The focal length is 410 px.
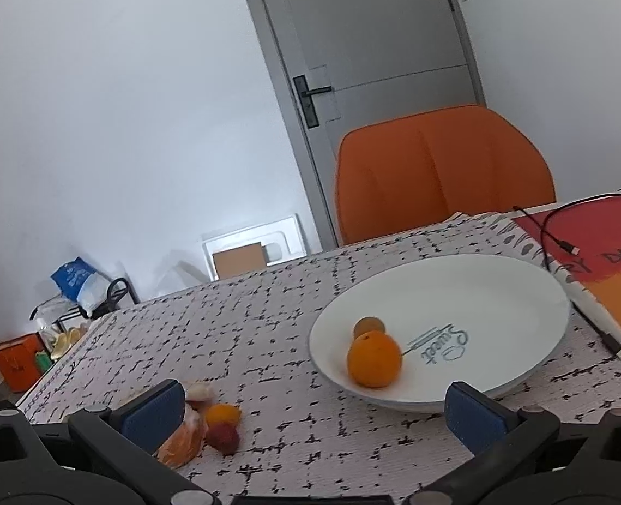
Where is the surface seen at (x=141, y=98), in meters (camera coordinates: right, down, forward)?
(-0.773, -0.722, 1.672)

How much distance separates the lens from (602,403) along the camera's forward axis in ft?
0.636

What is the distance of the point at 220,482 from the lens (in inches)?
9.33

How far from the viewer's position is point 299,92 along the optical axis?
5.382ft

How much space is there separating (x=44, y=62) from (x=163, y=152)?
0.890m

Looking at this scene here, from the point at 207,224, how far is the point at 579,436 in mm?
1872

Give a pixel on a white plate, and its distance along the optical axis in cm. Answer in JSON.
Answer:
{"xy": [490, 296], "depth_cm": 33.0}

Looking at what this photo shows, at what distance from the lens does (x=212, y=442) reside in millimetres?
262

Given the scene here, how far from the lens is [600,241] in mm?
398

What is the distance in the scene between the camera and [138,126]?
1.717 metres

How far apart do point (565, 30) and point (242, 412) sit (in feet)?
3.877

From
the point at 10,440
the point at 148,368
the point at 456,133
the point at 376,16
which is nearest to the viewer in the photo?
the point at 10,440

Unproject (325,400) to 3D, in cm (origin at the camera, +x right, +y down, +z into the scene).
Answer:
(1.1, 11.0, 29.1)

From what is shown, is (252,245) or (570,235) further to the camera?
(252,245)

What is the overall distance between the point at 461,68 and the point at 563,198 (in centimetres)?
76.2

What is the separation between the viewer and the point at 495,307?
0.319 meters

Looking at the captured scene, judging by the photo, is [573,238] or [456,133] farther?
[456,133]

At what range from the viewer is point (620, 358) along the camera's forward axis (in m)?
0.217
